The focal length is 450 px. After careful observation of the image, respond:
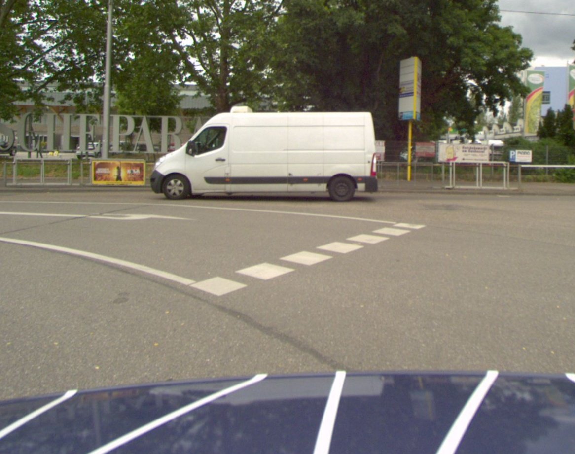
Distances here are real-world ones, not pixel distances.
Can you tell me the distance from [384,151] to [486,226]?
369cm

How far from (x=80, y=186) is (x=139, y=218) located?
796cm

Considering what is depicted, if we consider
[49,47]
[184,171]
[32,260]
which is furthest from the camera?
[49,47]

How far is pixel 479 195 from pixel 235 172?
27.1ft

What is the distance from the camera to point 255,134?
11.8 metres

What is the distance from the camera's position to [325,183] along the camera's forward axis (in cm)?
1167

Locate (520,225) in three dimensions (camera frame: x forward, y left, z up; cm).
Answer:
(876, -475, 2)

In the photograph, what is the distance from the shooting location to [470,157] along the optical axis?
60.5ft

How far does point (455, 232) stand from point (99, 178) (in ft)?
43.3

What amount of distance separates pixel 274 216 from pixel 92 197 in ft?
25.8

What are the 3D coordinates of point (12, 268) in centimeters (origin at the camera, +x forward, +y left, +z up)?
(641, 345, -46)

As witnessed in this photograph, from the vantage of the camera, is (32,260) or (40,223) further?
(40,223)

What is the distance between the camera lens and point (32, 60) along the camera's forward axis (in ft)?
70.2

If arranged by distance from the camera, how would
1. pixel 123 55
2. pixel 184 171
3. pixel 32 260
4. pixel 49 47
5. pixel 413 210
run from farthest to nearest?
pixel 123 55, pixel 49 47, pixel 184 171, pixel 413 210, pixel 32 260

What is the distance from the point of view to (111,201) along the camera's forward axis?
13830mm

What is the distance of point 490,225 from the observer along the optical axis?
8666 millimetres

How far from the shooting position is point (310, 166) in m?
11.6

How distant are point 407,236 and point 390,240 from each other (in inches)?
16.6

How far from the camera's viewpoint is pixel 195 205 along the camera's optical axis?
11.9 meters

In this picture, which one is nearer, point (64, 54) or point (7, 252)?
point (7, 252)

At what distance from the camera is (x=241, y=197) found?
12.0 m

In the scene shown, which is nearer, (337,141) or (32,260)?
(32,260)

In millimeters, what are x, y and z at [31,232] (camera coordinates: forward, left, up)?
(8576, 4388, -22)
